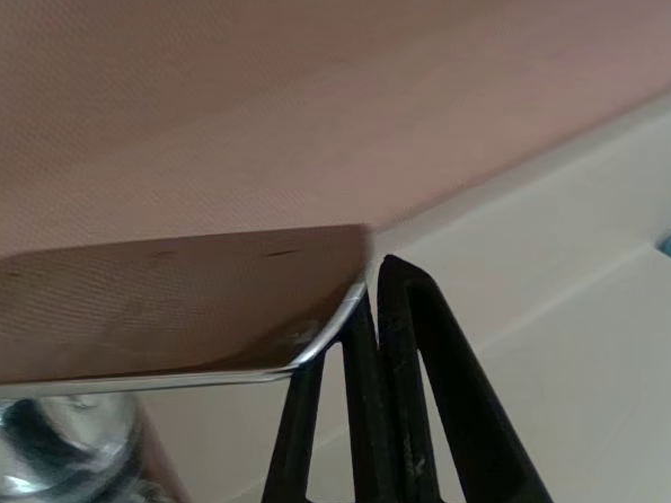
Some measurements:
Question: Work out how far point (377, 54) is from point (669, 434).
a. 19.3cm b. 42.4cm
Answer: a.

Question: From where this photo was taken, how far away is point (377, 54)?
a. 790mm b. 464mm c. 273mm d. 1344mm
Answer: c.

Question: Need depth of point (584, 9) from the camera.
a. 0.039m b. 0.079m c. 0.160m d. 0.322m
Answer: d.

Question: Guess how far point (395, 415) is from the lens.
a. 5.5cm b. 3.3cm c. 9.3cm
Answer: c.

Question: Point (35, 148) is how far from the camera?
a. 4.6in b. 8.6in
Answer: b.

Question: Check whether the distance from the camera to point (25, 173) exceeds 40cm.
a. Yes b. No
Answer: b.

